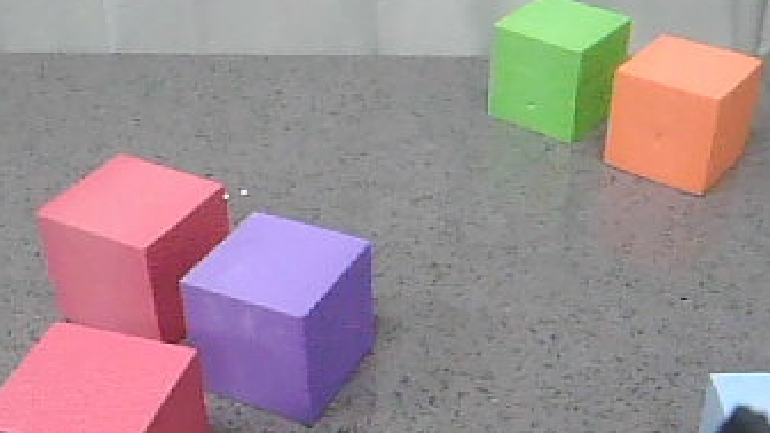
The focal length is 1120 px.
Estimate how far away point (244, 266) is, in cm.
47.5
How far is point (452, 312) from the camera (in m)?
0.55
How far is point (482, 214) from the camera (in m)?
0.62
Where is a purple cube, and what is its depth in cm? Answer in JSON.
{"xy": [280, 301], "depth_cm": 45.6}
